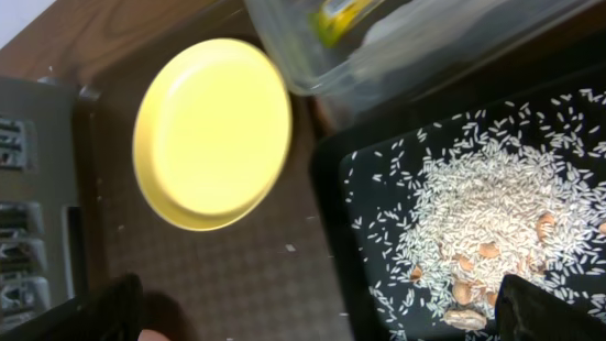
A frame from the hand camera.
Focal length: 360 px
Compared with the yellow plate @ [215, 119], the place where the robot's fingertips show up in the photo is lower.
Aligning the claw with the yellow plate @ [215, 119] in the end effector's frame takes 10.2 cm left and 2.6 cm down.
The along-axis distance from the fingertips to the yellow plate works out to 27.3 cm.
